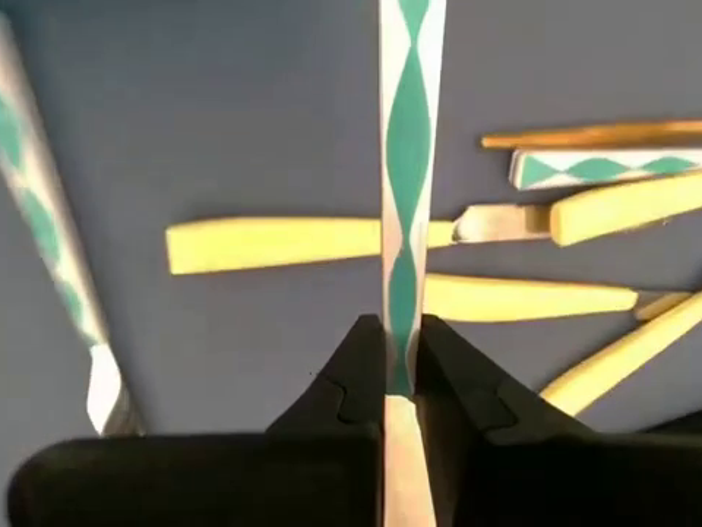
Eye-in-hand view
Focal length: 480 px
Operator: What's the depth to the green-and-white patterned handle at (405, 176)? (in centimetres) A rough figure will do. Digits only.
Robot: 9
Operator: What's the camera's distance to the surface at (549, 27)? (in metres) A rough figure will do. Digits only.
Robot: 0.18
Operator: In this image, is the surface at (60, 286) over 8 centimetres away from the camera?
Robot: yes
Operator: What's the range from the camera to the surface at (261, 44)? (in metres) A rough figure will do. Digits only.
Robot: 0.16
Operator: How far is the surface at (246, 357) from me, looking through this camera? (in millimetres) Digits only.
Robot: 216
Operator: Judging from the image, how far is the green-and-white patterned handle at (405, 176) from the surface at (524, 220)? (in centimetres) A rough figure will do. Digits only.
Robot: 13
